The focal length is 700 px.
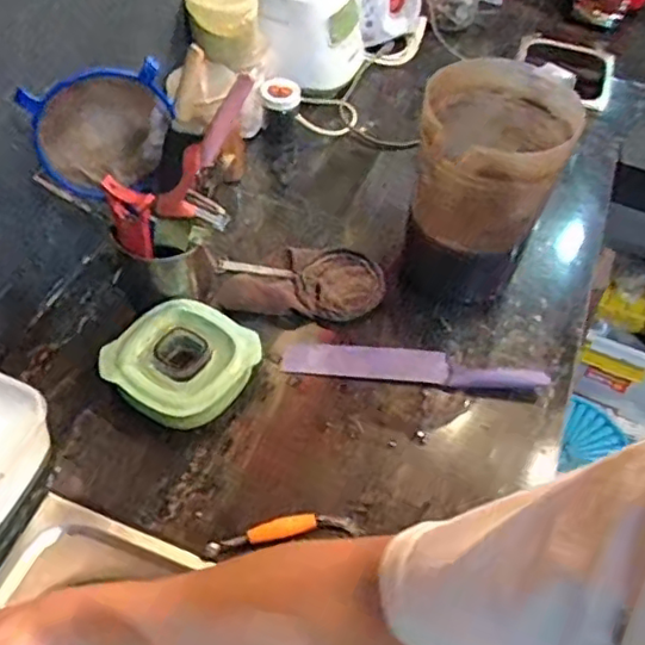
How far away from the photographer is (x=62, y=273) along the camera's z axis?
83.3cm

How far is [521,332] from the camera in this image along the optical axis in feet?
2.78

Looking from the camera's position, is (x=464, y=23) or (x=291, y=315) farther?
(x=464, y=23)

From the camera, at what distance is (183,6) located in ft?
3.01

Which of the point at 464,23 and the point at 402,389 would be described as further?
the point at 464,23

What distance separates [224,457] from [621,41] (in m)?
1.05

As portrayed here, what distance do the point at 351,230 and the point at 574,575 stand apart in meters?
0.69

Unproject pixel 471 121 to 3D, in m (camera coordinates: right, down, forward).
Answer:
(0.172, -0.232, 0.808)

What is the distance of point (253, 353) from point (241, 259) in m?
0.17

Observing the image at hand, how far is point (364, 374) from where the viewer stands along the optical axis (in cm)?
78.7

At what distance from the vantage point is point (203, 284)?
828mm

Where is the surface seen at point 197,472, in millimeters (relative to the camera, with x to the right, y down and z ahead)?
(-127, 152, 706)

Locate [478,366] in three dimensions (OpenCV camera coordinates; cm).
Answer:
(18.0, 5.1, 80.5)

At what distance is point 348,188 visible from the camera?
105.4 cm

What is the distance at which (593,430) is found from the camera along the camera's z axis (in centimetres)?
147.0

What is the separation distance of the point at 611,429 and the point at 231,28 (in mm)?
1098

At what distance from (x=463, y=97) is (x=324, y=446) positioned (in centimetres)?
41.5

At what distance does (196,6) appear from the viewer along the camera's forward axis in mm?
893

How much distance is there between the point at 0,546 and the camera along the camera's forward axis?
0.65 meters

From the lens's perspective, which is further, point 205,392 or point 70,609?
point 205,392

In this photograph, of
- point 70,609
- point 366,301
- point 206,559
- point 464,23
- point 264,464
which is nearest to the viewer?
point 70,609

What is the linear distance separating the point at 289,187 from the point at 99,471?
1.610 ft

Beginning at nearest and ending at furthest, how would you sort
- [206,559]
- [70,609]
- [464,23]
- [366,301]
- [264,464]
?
1. [70,609]
2. [206,559]
3. [264,464]
4. [366,301]
5. [464,23]
